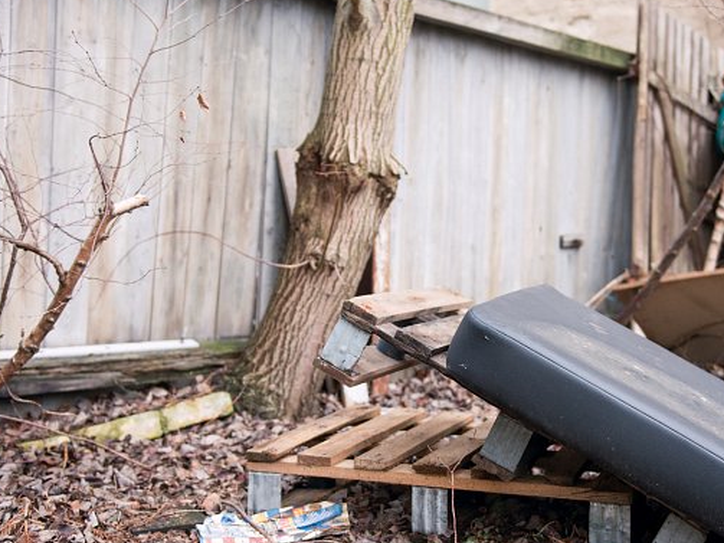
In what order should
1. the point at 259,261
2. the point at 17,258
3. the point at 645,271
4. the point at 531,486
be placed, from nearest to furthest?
the point at 531,486 → the point at 17,258 → the point at 259,261 → the point at 645,271

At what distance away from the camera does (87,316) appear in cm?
476

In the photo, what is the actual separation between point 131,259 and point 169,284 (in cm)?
27

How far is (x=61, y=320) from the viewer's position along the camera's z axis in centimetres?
467

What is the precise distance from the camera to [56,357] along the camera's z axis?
456 cm

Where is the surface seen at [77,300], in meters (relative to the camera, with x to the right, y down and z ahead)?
(-1.49, 0.15, 4.73)

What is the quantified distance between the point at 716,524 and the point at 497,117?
4316 mm

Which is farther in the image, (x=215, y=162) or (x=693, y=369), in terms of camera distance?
(x=215, y=162)

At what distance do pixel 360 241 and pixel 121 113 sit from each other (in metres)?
1.45

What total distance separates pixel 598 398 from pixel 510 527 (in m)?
0.98

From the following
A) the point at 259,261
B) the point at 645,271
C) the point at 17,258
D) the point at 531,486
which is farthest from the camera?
the point at 645,271

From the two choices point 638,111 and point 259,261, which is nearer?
point 259,261

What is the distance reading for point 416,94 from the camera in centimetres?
601

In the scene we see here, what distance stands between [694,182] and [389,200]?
12.9ft

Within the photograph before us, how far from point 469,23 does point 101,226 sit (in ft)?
11.6

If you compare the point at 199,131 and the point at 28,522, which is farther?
the point at 199,131

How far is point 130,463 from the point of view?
423 cm

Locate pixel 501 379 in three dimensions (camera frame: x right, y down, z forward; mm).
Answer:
(483, 373, 2983)

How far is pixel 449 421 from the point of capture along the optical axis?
4.29 m

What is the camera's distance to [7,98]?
4398mm

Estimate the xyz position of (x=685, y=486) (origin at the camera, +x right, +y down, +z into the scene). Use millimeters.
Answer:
(1050, 697, 2749)

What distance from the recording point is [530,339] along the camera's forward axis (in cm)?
299

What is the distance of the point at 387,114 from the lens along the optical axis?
4.97m
